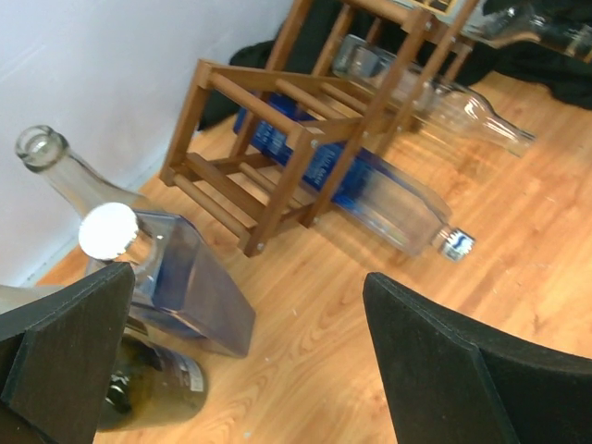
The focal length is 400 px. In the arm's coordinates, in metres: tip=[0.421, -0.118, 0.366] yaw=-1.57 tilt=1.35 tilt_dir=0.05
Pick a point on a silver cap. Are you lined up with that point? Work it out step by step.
Silver cap: pixel (109, 226)
Going straight down, the gripper lands at: (311, 378)
Offset right in the image ≈ -0.083 m
Offset up in the image ≈ 0.043 m
Image right, in the arm's axes = (cos(yaw), sin(yaw)) = (cos(-1.57), sin(-1.57)) = (0.001, -1.000)
Image up, in the arm's axes = (-sin(yaw), cos(yaw)) = (1.000, 0.001)
Move = offset right × image right + offset up × image up = -0.083 × (0.001, -1.000) + 0.043 × (1.000, 0.001) = (0.043, 0.083) m
Goal = tip + move = (0.421, -0.118) + (0.043, 0.083) = (0.464, -0.035) m
Distance to move = √(0.043² + 0.083²) = 0.093 m
Lined up (within 0.02 m)? 0.093 ≥ 0.02, so no
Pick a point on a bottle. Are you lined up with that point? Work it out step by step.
Bottle: pixel (202, 310)
Going straight down, the gripper lands at: (311, 378)
Offset right in the image ≈ -0.062 m
Offset up in the image ≈ 0.024 m
Image right, in the arm's axes = (cos(yaw), sin(yaw)) = (cos(-1.57), sin(-1.57)) = (0.001, -1.000)
Image up, in the arm's axes = (-sin(yaw), cos(yaw)) = (1.000, 0.001)
Move = offset right × image right + offset up × image up = -0.062 × (0.001, -1.000) + 0.024 × (1.000, 0.001) = (0.024, 0.062) m
Goal = tip + move = (0.421, -0.118) + (0.024, 0.062) = (0.445, -0.056) m
Distance to move = √(0.024² + 0.062²) = 0.066 m
Lined up (within 0.02 m)? 0.066 ≥ 0.02, so no
